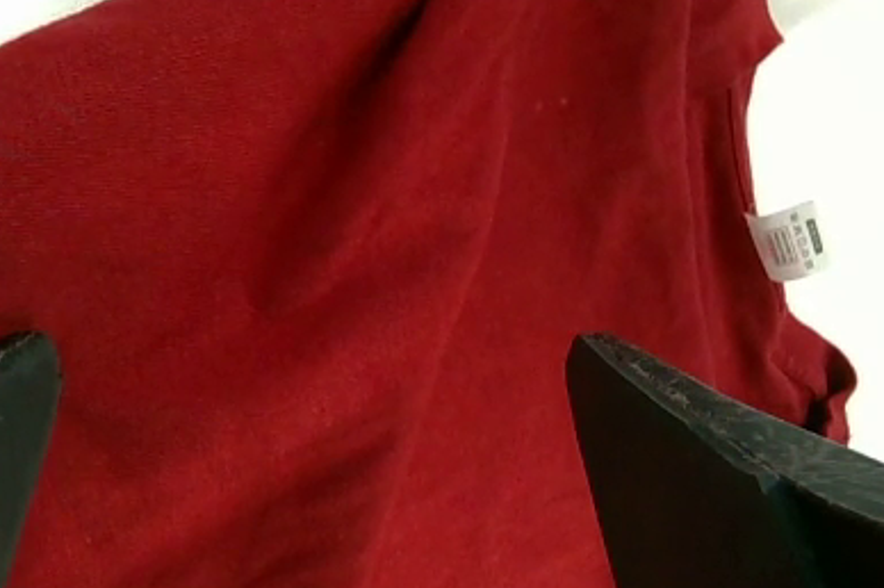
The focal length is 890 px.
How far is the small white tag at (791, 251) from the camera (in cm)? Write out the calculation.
Actual size ≈ 2.3 cm
Endpoints: (780, 212), (799, 276)
Size in pixels = √((799 − 780)² + (276 − 212)²) = 67 px
Depth = focal length × actual size / size in pixels = 890 × 2.3 / 67 = 30.6 cm
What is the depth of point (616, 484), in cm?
12.3
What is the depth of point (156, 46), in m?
0.148
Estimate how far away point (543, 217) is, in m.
0.234
